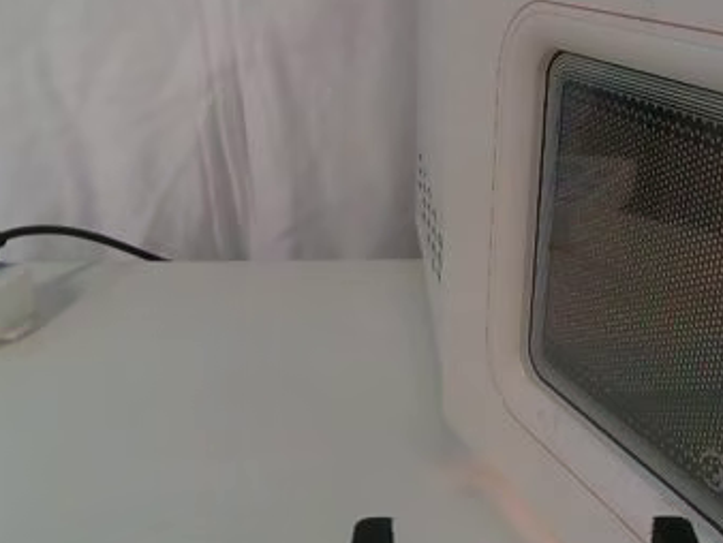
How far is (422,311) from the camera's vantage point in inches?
21.28

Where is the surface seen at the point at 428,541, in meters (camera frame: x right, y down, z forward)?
(0.027, 0.108, 0.340)

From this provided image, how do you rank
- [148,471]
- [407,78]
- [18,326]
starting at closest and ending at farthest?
[148,471], [18,326], [407,78]

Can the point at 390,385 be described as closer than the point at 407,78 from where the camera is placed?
Yes

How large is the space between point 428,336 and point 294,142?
9.04 inches

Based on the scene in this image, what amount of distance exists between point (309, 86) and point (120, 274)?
19.4cm

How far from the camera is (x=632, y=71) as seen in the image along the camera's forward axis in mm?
230

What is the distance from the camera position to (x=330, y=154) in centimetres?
67.0

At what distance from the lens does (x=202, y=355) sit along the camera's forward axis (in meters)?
0.495

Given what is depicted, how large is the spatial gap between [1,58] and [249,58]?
0.176 meters

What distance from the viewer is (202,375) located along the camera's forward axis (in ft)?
1.556

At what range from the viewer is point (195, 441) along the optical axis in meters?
0.417

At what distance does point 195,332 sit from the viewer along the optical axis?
20.65 inches

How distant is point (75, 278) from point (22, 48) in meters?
0.179

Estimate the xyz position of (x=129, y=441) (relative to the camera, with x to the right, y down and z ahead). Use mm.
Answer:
(-108, 80, 417)

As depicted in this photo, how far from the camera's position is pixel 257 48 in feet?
2.100

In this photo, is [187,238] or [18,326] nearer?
[18,326]

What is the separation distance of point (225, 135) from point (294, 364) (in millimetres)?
247

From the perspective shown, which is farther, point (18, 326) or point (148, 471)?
point (18, 326)

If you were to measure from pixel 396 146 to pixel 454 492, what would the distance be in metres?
0.356

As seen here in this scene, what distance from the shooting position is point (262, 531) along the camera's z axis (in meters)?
0.352

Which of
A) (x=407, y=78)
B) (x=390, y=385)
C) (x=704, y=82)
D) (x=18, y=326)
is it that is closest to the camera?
(x=704, y=82)

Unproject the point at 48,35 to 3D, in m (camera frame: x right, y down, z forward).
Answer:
(-0.223, -0.170, 0.639)
